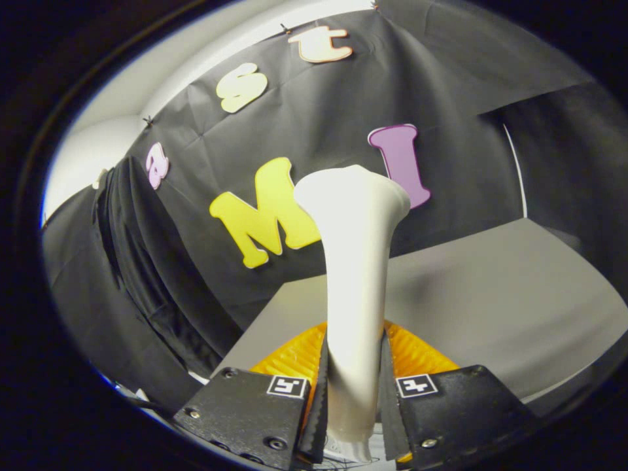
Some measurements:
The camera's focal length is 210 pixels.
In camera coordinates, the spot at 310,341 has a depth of 11.1 centimetres.
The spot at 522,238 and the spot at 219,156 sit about 84.8 centimetres from each other.
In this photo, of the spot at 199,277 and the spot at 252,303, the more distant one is the spot at 252,303.
